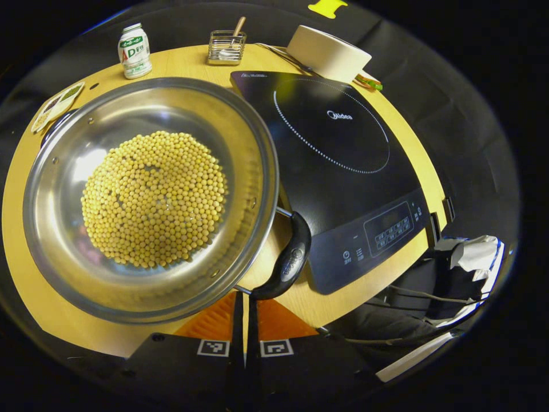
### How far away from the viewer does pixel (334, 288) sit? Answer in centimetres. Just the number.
16.5

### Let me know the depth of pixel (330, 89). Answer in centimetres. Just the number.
25.0

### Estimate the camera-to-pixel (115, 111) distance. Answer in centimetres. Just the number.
12.8

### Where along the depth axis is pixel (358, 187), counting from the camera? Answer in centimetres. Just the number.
20.2

